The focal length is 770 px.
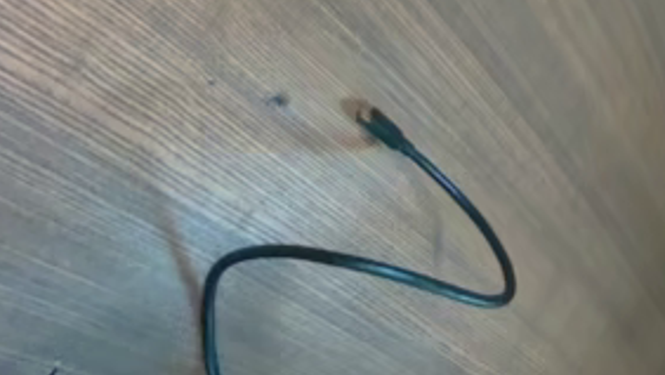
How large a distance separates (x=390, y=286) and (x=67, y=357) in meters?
0.178

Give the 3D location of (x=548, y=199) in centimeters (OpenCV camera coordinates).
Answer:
(14.9, 0.8, 51.4)

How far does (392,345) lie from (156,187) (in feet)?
0.615

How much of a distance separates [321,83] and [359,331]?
0.145 meters

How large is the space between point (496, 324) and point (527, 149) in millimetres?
122

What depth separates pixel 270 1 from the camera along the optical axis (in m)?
0.338

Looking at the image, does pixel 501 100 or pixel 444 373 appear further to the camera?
pixel 444 373

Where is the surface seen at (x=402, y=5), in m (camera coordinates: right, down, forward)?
(0.036, -0.092, 0.385)

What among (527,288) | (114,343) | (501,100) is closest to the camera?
(114,343)

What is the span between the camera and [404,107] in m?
0.405

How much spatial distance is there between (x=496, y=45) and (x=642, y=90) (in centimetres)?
18.5

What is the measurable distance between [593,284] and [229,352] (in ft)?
1.081

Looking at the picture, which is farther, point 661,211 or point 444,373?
point 661,211

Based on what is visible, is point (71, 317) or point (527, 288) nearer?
point (71, 317)

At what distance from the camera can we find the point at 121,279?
32.9cm

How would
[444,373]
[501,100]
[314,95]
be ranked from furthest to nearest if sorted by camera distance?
[444,373] → [501,100] → [314,95]

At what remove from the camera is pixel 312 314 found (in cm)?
40.2

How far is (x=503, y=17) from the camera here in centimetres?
43.7

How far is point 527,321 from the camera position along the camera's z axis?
538mm

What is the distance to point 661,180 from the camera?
0.617 metres

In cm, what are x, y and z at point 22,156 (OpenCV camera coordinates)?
(-11.0, -1.1, 29.1)

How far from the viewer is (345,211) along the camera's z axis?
397mm

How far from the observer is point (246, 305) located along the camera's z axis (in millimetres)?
374
